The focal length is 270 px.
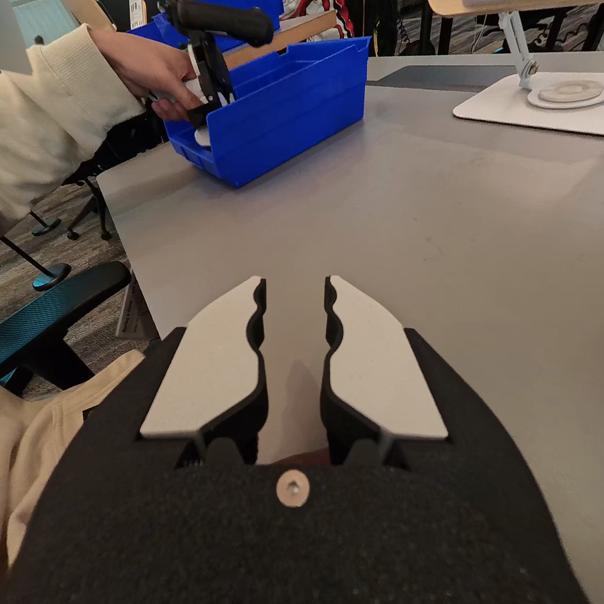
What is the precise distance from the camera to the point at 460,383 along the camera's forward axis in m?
0.075

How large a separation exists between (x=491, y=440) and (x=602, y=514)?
0.127 meters

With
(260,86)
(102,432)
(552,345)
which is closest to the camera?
(102,432)

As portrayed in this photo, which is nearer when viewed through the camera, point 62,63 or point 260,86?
point 62,63

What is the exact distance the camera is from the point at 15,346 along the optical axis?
338mm

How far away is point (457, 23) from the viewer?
3.355 meters

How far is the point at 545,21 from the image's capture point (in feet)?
6.413

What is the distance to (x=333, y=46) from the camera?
1.467 ft

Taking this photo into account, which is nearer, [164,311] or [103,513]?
[103,513]

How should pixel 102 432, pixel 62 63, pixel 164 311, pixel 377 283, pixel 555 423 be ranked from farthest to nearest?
1. pixel 62 63
2. pixel 164 311
3. pixel 377 283
4. pixel 555 423
5. pixel 102 432

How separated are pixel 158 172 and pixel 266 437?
550mm

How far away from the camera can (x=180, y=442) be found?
6.0 cm

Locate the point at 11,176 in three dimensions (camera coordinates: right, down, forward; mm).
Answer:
(-358, -154, 327)

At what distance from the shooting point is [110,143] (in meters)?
0.762

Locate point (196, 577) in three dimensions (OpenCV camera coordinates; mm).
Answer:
(-15, 40, 40)

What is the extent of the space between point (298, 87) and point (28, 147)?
1.139ft

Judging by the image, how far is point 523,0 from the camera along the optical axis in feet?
0.881

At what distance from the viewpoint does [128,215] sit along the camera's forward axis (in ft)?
1.402

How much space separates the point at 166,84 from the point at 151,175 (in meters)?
0.221

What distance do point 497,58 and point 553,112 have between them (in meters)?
0.287

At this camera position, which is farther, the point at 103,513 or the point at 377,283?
the point at 377,283

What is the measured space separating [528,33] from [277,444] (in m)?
3.289

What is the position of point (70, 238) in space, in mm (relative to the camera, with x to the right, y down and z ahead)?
(-1856, -505, 2145)
